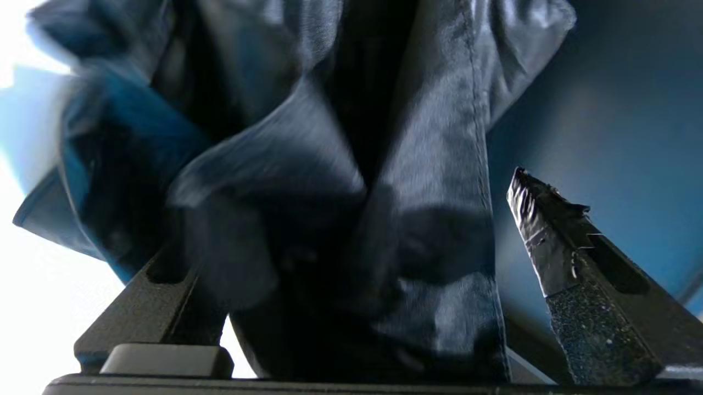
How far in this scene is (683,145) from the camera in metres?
0.250

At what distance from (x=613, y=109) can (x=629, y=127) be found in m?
0.018

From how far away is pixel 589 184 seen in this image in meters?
0.290

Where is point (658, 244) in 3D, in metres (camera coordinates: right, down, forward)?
(0.245, 0.037, 0.279)

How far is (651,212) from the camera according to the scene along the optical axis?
273mm

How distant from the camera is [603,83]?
0.262 m

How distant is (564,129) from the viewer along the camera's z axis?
0.285 meters

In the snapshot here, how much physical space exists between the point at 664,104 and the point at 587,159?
60 millimetres

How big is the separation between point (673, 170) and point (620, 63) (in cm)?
8.9

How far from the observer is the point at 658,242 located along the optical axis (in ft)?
0.916

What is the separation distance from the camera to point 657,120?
9.98 inches

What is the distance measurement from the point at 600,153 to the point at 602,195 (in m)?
0.036

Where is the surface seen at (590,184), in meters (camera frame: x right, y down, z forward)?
(0.196, -0.012, 0.290)

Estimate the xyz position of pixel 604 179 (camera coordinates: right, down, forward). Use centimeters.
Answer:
(20.4, -1.6, 28.3)

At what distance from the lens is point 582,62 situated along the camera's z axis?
0.263 m

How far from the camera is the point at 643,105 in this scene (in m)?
0.255

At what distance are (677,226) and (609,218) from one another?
43mm
